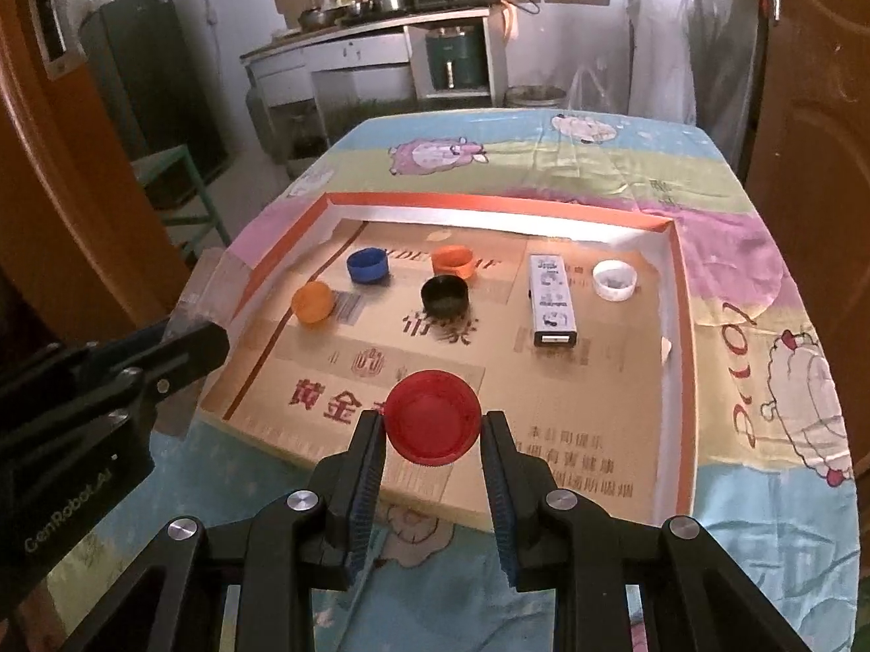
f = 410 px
If you faced the camera, which of your ears, right or left, would be farther from the pastel cartoon cloth at pixel (767, 275)? right
In top-left-origin pixel coordinates, is the y of the red bottle cap at pixel (435, 416) minus the y of the white cap at pixel (613, 278) negative or positive? positive
If a finger tracing straight across the picture must touch the white cap at pixel (613, 278) before the black cap at pixel (445, 295), does it start from the left or right? right
Would light from a torch held at the black cap at pixel (445, 295) have to travel right or left across the picture to reach the white cap at pixel (613, 278)? right
Suppose the image is a map with north at the bottom. Is the white cap at pixel (613, 278) north of the red bottle cap at pixel (435, 416)? no
Is the pastel cartoon cloth at pixel (767, 275) closer to the image's right edge than to its left edge? yes
